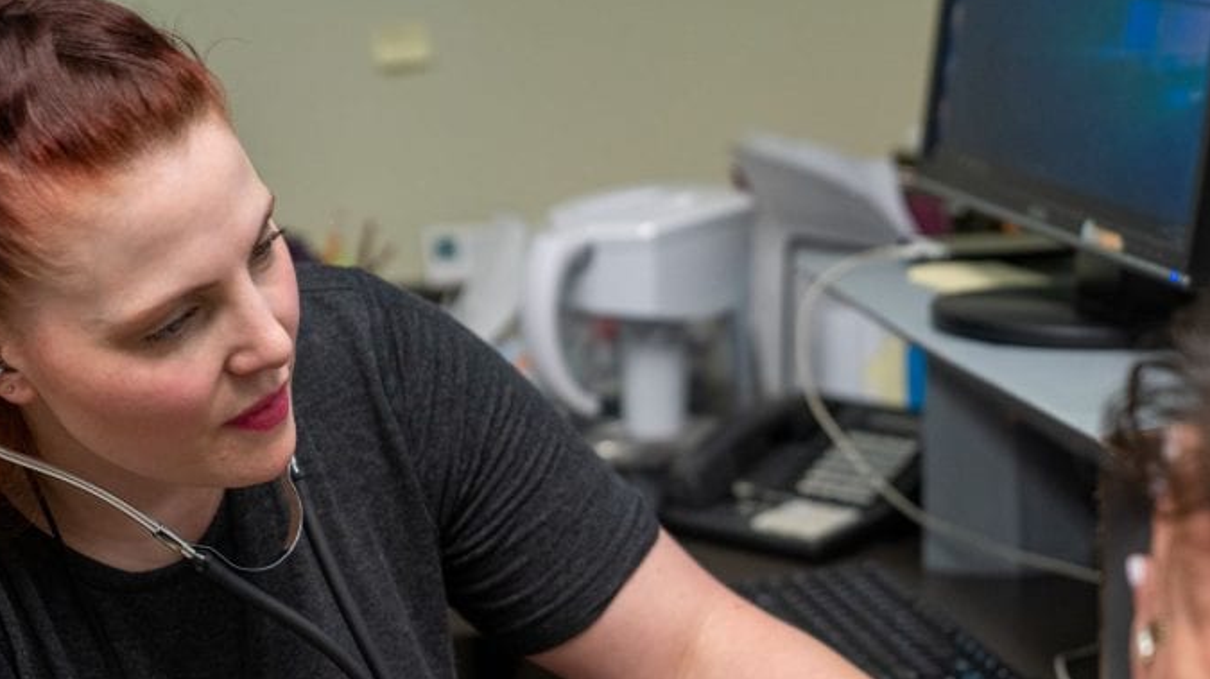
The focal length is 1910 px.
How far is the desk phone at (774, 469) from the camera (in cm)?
197.8
